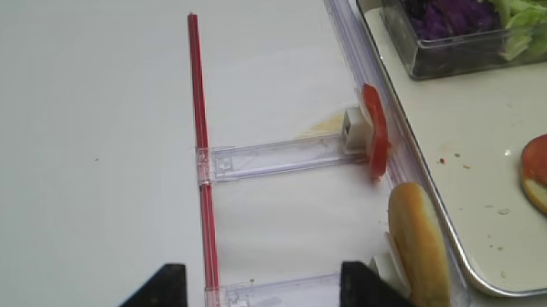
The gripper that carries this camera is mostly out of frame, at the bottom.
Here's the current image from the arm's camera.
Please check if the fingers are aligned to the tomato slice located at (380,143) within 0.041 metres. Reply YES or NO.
NO.
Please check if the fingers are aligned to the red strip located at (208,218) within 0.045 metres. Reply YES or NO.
NO.
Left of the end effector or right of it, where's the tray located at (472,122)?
Right.
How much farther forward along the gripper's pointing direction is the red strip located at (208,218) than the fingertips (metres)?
0.24 metres forward.
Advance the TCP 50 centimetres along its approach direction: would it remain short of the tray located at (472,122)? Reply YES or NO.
NO.
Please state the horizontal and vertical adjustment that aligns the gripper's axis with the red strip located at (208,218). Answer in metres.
Move 0.04 metres left and 0.09 metres down.
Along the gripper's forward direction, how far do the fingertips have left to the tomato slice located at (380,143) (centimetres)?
Close to 23 centimetres.
